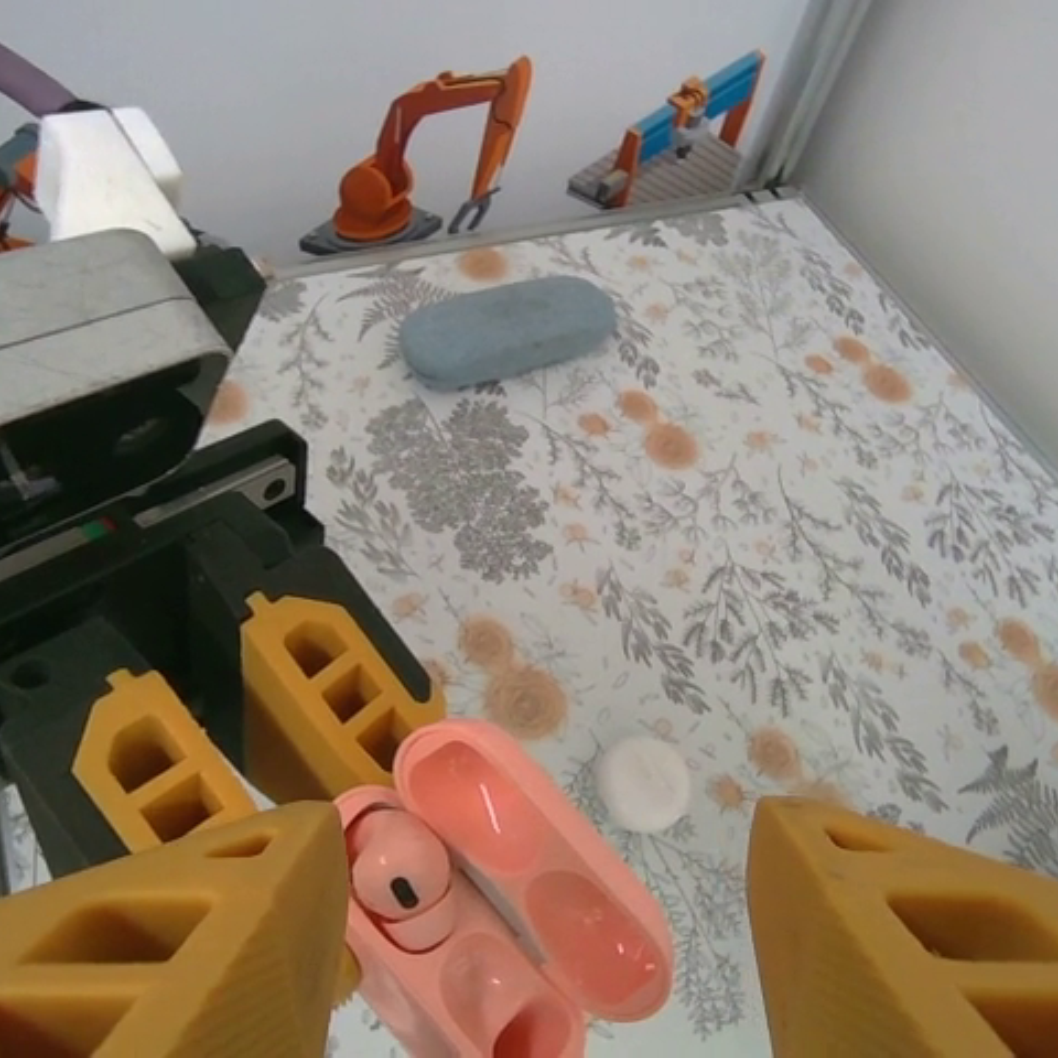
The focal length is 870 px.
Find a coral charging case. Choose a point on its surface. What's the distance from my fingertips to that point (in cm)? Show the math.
Where the fingertips would meet: at (547, 843), depth ≈ 9.4 cm
Coral charging case: at (563, 935), depth ≈ 14.6 cm
Forward = object depth - fingertip depth = 14.6 - 9.4 = 5.2 cm
Right of the fingertips ≈ 0.3 cm
Down from the fingertips ≈ 3.5 cm
Straight-line distance = √(forward² + right² + down²) = √(5.2² + 0.3² + 3.5²) = 6.3 cm
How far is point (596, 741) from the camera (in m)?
0.476
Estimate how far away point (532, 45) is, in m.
0.662
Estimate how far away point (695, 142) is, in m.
0.815
